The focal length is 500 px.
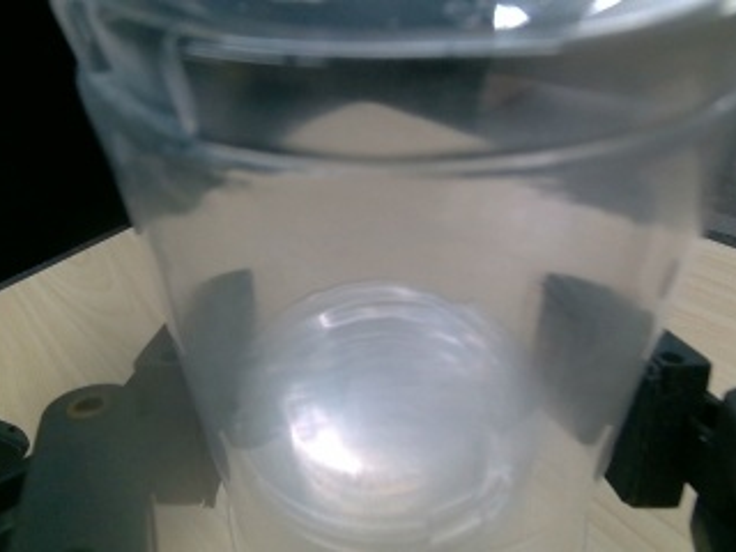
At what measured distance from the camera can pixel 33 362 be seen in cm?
33.9

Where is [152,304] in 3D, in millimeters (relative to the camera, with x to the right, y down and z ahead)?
(-165, 22, 377)

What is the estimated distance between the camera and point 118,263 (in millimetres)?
421

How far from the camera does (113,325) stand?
362mm

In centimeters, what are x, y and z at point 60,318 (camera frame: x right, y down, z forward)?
(-23.5, 3.3, 37.3)

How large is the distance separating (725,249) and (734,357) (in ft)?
0.372

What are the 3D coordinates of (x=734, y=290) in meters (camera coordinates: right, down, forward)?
(0.250, 0.010, 0.348)

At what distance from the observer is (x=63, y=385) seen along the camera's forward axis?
32.1 cm

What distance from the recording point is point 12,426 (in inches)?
9.18

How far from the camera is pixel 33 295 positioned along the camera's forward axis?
39.7 centimetres

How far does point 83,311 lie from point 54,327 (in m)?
0.023

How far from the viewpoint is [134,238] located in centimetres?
44.9

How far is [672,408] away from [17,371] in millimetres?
389

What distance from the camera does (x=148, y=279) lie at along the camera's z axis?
400mm

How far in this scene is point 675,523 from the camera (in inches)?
9.22

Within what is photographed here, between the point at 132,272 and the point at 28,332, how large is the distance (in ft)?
0.283
